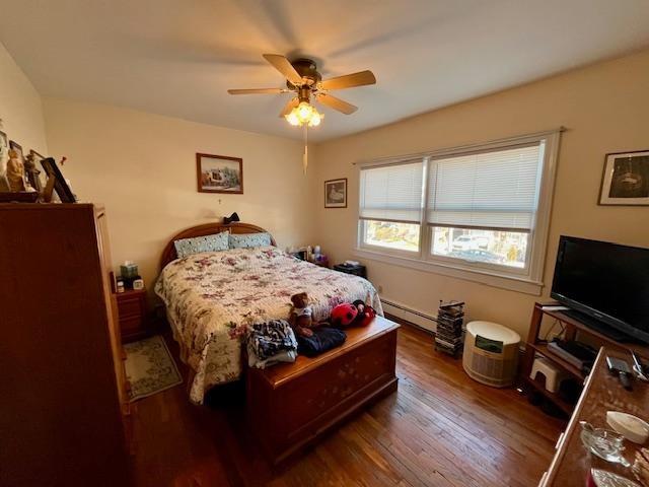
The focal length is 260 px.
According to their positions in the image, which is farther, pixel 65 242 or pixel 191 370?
pixel 191 370

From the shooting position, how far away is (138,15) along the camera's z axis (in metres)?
1.43

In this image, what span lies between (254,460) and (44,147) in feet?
10.7

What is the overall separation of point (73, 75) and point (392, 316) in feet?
13.2

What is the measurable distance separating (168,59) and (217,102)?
2.67 ft

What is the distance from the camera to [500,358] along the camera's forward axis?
2168 mm

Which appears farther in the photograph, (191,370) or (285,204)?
(285,204)

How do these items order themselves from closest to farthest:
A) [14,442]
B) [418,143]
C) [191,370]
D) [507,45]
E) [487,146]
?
[14,442], [507,45], [191,370], [487,146], [418,143]

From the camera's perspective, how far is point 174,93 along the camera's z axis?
246cm

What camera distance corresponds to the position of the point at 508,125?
2.36m

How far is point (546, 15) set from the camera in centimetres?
140

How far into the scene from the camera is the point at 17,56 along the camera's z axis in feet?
5.97

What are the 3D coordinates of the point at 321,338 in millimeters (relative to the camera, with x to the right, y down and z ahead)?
(-17, 652, 1789)

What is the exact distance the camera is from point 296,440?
63.0 inches

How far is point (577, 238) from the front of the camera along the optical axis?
6.25 ft

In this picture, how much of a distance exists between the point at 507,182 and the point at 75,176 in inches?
170

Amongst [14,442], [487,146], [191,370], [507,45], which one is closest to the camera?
[14,442]

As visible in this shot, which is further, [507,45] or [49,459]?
[507,45]

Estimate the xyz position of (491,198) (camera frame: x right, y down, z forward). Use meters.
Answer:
(1.63, -0.44, 2.55)

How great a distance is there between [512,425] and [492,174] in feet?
6.89

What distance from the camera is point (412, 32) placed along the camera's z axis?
1.56 m

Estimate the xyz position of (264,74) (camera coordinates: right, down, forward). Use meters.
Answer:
(-0.48, -1.34, 2.07)

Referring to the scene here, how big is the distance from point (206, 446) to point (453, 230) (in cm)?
291
